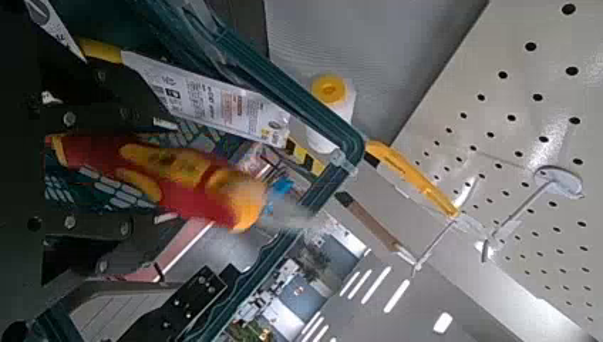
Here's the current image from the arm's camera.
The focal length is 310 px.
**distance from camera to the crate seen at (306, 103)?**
Depth: 16.8 centimetres.

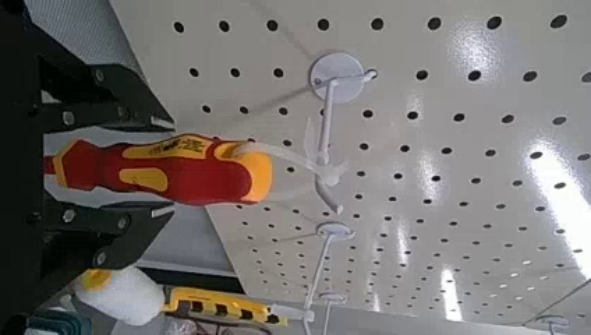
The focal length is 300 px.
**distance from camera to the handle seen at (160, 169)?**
Depth: 12.4 centimetres.

